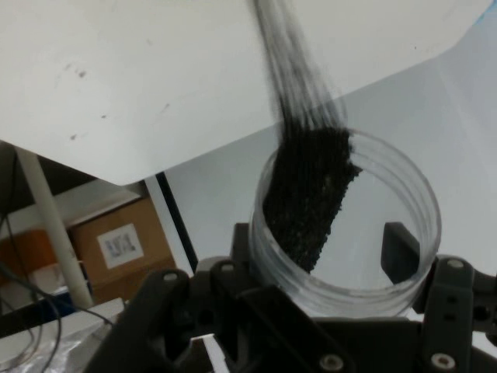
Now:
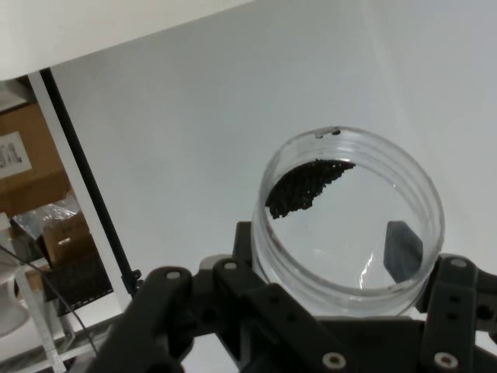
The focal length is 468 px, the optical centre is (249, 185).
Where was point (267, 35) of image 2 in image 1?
[353, 123]
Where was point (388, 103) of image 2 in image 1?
[484, 180]
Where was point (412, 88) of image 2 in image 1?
out of view
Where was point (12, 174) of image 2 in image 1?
[127, 261]
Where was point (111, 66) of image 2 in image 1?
[212, 162]
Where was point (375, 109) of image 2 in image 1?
[470, 186]
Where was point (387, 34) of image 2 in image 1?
[475, 113]
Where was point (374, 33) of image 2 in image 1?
[461, 112]
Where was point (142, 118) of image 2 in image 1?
[239, 206]
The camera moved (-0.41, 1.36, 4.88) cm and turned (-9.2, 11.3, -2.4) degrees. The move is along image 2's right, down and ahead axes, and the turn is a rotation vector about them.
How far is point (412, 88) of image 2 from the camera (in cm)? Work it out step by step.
Match in image 1: out of view, so can't triangulate
Depth ≈ 98.2 cm
